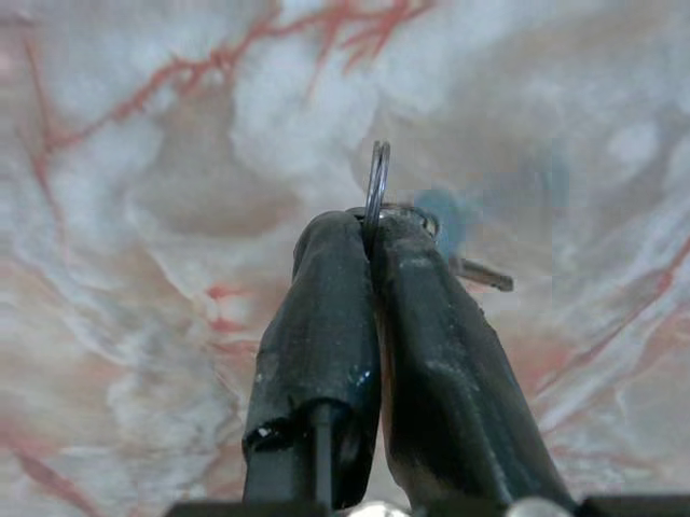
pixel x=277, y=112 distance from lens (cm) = 17
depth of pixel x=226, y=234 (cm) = 19
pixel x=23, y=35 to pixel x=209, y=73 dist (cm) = 6
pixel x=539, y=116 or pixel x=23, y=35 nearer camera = pixel x=23, y=35
